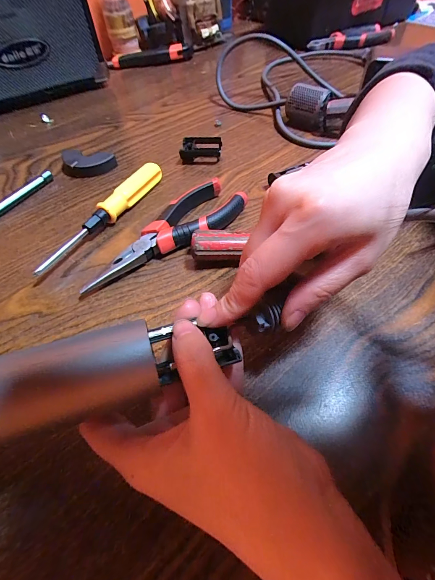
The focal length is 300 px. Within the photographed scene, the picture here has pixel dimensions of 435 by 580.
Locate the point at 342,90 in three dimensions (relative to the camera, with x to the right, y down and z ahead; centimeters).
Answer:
(17.5, -27.9, 41.8)

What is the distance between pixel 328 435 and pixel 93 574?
0.428ft

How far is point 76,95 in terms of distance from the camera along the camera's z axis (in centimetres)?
44.1

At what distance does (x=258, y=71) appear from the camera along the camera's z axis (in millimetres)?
476

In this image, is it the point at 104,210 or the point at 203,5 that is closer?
the point at 104,210

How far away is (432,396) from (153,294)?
0.629 feet

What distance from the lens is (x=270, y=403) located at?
0.178 meters

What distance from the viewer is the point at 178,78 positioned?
1.569ft

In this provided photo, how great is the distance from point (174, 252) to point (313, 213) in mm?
149

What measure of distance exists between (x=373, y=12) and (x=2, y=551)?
80.0cm

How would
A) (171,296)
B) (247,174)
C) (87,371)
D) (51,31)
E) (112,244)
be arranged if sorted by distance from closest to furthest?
(87,371) < (171,296) < (112,244) < (247,174) < (51,31)

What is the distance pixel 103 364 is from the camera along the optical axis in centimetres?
13.2

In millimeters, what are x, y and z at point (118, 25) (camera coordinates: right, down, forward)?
(-162, -433, 491)

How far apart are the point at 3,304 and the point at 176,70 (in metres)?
0.472

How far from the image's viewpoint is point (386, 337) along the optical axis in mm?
198

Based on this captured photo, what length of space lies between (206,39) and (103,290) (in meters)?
0.541

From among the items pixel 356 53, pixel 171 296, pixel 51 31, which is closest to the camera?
pixel 171 296

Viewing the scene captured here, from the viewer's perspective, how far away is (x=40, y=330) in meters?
0.214

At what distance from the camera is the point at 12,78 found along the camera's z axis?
1.311 ft

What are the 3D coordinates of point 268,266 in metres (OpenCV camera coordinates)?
(0.023, -0.011, 0.135)

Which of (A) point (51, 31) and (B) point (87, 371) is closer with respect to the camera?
(B) point (87, 371)

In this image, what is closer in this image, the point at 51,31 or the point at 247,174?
the point at 247,174

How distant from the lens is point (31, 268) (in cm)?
25.0
